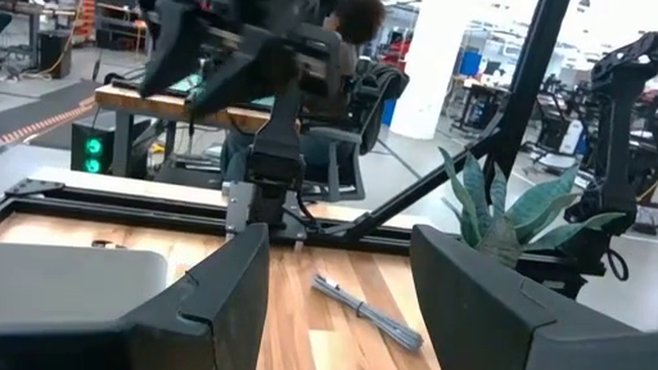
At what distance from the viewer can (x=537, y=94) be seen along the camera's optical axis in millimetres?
652

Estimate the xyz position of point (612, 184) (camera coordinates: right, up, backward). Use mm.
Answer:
(491, 1, -736)

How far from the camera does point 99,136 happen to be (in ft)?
6.985

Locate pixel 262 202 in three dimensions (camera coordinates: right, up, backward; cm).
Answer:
(-10.5, -2.7, -65.4)

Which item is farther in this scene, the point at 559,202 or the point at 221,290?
the point at 559,202

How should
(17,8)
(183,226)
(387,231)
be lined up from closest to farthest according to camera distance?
1. (183,226)
2. (387,231)
3. (17,8)

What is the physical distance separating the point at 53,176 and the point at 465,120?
529.0 centimetres

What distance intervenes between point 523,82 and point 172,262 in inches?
22.84

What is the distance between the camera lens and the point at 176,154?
2600 millimetres

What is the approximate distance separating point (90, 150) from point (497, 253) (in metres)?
2.246

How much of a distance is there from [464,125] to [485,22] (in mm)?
1282

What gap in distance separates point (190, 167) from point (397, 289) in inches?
81.16

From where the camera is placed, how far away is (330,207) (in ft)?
2.548

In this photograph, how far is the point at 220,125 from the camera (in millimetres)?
1561

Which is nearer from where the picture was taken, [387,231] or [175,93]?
[387,231]

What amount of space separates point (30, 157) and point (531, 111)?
3.131m

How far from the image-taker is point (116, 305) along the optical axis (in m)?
0.414

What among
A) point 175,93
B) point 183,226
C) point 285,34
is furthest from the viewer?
point 175,93

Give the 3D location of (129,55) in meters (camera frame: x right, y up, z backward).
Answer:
(-2.505, 1.617, -5.043)

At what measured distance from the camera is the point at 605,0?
455.5cm

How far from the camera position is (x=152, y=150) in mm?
2515

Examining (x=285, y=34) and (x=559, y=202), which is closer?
(x=285, y=34)

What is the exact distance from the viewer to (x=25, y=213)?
1.890 ft
